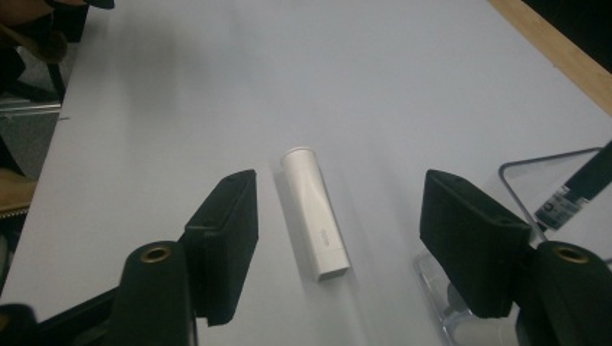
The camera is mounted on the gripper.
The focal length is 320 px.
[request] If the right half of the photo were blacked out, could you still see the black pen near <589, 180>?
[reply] no
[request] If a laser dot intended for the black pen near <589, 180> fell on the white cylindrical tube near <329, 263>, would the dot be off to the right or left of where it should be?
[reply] left
